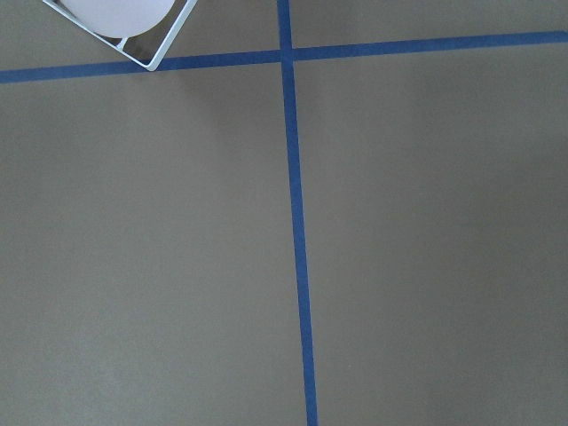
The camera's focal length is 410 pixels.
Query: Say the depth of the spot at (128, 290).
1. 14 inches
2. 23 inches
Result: 1
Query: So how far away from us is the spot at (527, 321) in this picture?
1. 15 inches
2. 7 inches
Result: 1
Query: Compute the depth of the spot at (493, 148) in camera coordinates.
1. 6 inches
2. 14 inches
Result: 2
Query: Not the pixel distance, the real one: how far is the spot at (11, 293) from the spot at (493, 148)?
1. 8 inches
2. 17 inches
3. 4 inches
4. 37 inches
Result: 2
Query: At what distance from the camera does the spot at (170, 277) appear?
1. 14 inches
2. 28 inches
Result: 1
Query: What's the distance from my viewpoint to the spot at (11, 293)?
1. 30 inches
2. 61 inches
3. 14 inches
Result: 3
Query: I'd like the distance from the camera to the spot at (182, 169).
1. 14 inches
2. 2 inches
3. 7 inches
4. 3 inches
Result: 1
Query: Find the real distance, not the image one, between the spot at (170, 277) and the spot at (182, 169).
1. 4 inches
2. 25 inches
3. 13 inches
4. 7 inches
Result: 1
